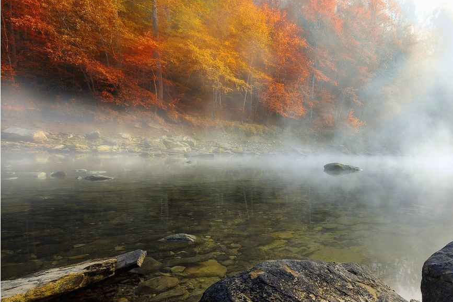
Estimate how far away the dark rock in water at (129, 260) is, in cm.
292.4
